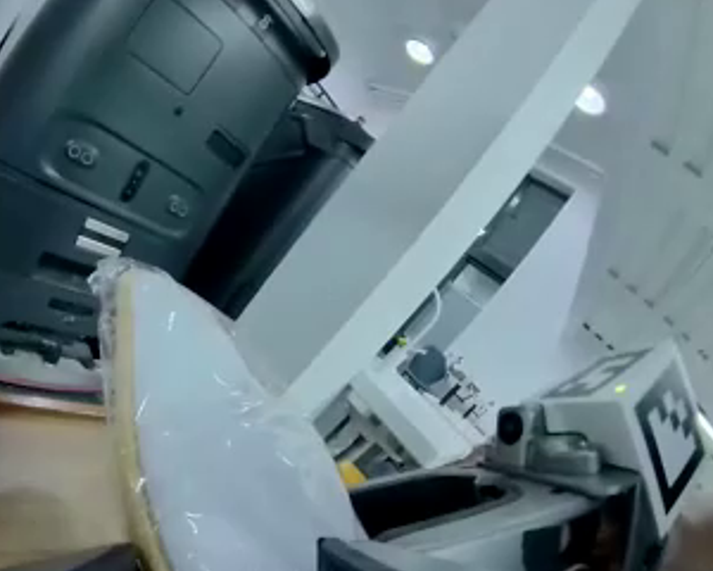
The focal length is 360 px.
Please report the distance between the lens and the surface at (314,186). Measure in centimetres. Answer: 108.5 centimetres
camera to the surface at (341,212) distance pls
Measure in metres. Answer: 0.818 metres
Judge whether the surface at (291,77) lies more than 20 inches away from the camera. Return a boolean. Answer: True
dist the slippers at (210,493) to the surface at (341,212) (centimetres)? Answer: 76.6 centimetres
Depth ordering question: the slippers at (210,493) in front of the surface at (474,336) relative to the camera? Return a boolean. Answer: True
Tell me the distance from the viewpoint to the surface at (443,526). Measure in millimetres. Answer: 112 millimetres
